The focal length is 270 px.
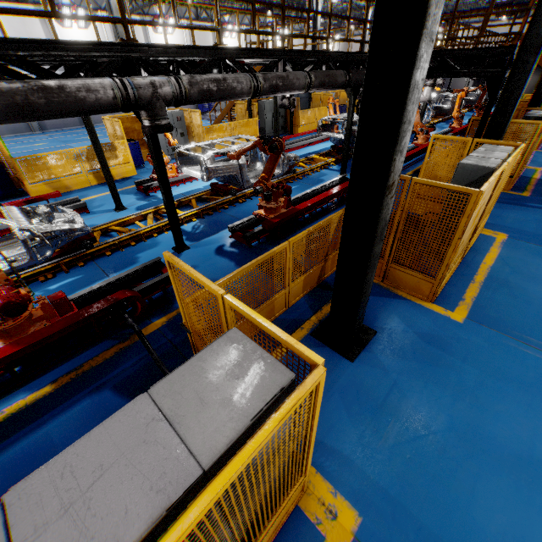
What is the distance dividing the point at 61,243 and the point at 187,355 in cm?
460

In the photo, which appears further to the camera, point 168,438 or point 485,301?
point 485,301

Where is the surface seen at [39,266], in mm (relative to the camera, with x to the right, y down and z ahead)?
(-5315, -107, 6219)

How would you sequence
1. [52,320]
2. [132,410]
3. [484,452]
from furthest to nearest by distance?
[52,320], [484,452], [132,410]

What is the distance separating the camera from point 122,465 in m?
1.33

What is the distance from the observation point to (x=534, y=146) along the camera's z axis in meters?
11.4

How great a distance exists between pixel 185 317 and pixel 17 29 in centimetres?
3027

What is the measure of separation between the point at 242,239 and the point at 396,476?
5.60 metres

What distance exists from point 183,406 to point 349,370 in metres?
3.22

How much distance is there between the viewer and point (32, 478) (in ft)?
4.25

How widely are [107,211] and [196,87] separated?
5998mm

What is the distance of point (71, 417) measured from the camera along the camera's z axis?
146 inches

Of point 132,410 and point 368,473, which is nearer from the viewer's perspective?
point 132,410

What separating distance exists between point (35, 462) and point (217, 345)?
3.34m

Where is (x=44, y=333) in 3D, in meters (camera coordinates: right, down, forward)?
(-3.45, 0.95, 4.13)

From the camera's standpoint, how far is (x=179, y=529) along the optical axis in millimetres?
1102

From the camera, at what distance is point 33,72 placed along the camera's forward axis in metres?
4.01

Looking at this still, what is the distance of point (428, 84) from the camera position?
13.6 m

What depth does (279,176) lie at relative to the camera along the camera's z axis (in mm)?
10570

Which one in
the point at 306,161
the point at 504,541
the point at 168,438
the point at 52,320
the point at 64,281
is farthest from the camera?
the point at 306,161

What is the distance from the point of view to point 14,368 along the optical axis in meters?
4.26

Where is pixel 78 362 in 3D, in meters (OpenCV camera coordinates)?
(-3.13, 1.49, 4.41)

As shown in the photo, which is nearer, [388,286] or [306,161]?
[388,286]
